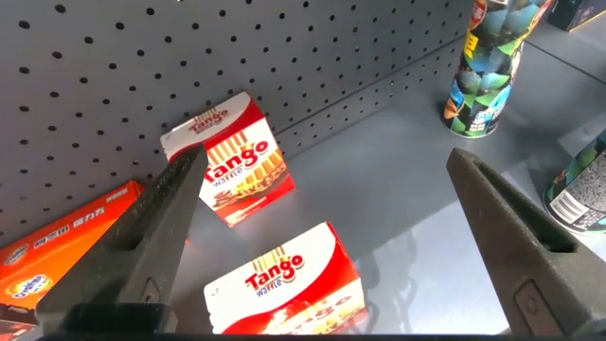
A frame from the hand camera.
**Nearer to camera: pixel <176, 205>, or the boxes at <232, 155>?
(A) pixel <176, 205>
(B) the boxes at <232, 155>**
A

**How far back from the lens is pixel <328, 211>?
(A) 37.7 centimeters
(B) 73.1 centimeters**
A

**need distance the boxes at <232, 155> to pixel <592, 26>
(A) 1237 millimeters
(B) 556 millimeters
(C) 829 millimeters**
B

